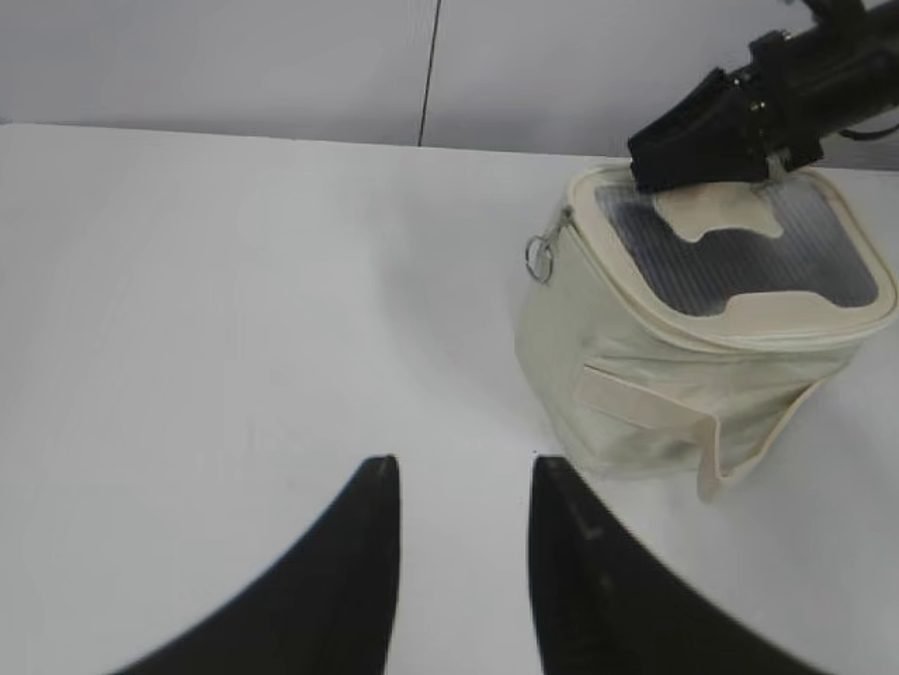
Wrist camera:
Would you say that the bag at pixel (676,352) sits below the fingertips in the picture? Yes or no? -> no
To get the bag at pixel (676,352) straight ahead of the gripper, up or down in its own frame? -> down
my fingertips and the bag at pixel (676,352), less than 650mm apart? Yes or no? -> yes
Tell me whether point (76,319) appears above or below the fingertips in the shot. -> above
